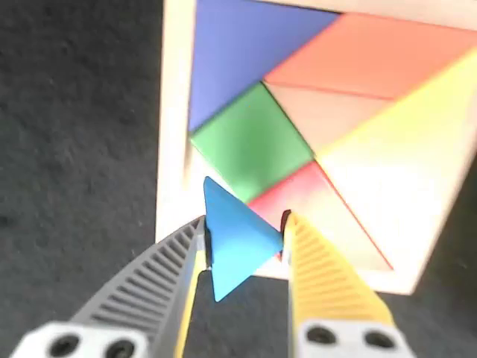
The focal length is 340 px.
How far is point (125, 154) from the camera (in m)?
0.149
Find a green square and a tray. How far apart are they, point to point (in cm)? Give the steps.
Green square: at (250, 142), depth ≈ 14.2 cm
Tray: at (175, 112), depth ≈ 13.9 cm
Gap in the image plane ≈ 3.3 cm
Depth gap = 14.2 − 13.9 = 0.3 cm
Total distance = √(gap in the image plane² + depth gap²) = √(3.3² + 0.3²) = 3.3 cm
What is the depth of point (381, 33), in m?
0.123
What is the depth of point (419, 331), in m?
0.182
